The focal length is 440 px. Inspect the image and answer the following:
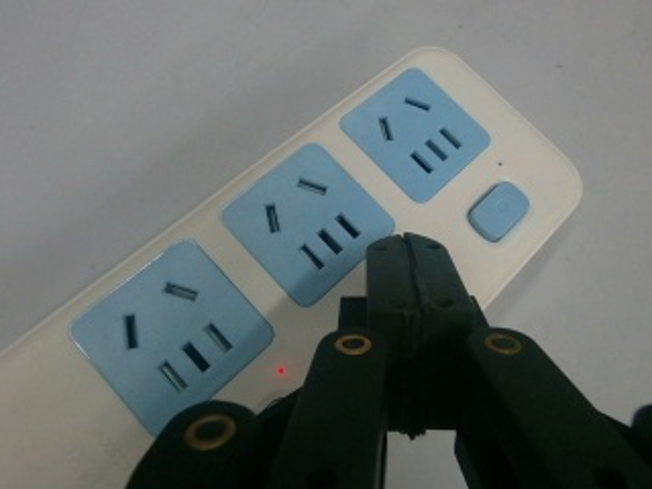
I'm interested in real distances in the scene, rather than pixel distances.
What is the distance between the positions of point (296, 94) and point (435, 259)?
0.10m

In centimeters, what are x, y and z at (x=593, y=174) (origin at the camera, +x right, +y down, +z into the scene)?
(10.4, -2.7, 16.2)

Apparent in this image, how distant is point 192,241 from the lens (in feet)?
0.37

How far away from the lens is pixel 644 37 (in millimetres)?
186

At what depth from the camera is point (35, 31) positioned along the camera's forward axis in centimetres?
16.5

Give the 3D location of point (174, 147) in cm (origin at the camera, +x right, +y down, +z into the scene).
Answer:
(-5.1, -3.3, 15.5)

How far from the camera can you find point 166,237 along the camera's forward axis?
4.50 inches

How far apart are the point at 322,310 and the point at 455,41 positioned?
0.13 m

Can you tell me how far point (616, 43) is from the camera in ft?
0.60

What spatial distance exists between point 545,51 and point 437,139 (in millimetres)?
93

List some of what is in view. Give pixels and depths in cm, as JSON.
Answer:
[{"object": "power strip", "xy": [265, 245], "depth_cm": 11.5}, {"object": "small red light", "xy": [282, 369], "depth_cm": 10.6}, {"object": "blue button", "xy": [496, 210], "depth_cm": 12.1}]

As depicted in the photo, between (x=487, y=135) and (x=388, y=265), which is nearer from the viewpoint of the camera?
(x=388, y=265)

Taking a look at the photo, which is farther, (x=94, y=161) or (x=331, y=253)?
(x=94, y=161)

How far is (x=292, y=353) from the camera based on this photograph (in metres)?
0.11

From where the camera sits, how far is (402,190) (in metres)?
0.12

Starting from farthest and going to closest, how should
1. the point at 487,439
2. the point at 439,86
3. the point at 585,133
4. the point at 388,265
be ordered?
the point at 585,133 → the point at 439,86 → the point at 388,265 → the point at 487,439

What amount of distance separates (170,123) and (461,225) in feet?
0.34

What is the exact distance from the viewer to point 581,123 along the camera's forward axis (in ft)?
0.56
